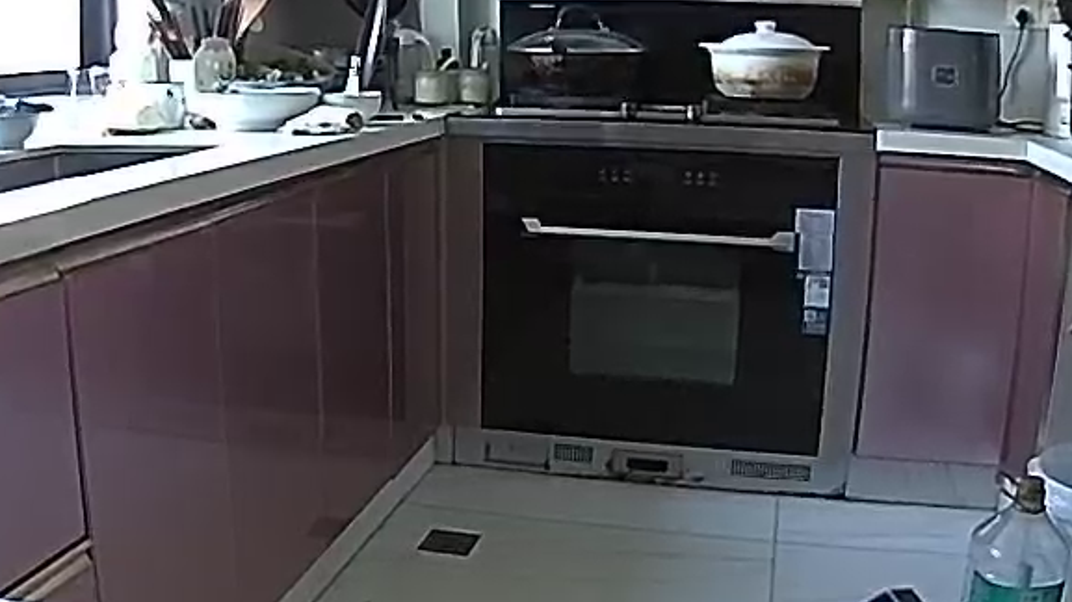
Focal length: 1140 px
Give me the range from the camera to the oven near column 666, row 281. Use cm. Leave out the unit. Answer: 233.4
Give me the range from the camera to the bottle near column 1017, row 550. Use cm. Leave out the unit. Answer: 149.9
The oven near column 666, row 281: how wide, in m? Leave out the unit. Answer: 0.829
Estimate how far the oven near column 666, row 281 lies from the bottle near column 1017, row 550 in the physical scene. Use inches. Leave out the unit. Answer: 39.4
